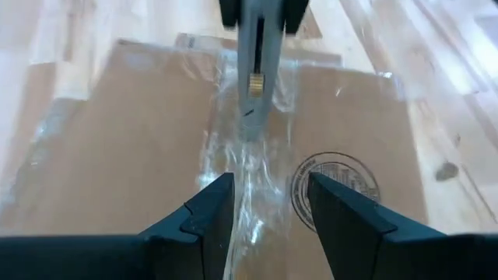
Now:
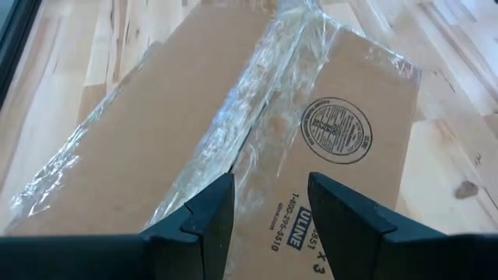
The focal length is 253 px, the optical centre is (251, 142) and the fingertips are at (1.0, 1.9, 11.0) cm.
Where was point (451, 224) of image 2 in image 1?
[431, 207]
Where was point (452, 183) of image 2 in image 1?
[433, 165]
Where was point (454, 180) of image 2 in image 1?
[435, 161]
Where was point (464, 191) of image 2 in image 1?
[444, 173]
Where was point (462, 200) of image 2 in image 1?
[443, 182]
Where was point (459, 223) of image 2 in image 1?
[439, 206]
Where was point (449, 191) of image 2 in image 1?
[430, 173]
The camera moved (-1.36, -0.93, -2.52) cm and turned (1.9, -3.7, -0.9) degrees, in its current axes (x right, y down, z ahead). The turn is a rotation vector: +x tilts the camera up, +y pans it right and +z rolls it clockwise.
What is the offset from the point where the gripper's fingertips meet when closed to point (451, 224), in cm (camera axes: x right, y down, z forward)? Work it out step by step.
Match in image 1: (431, 207)
Lens distortion: small
Without the rotation = (431, 207) rotated by (-1.9, 3.7, 0.9) degrees = (458, 223)
Parallax in x = 458 - 451 = 7 px, too small to triangulate
Depth by eye ≈ 24.7 cm
Right of the camera ≈ 19.9 cm
Down from the camera ≈ 8.2 cm
From the fingertips = (right, down, depth) - fingertips = (19.9, 8.2, 24.7) - (1.0, 1.9, 11.0) = (18.9, 6.3, 13.7) cm
Is that point where the fingertips would close? no
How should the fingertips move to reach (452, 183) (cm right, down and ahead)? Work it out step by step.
Match in image 1: (433, 165)
Lens distortion: small
Without the rotation = (433, 165) rotated by (-1.9, 3.7, 0.9) degrees = (459, 178)
Parallax in x = 459 - 452 = 7 px, too small to triangulate
Depth by eye ≈ 26.7 cm
Right of the camera ≈ 21.6 cm
Down from the camera ≈ 4.4 cm
From the fingertips = (right, down, depth) - fingertips = (21.6, 4.4, 26.7) - (1.0, 1.9, 11.0) = (20.6, 2.5, 15.7) cm
Is that point where the fingertips would close? no
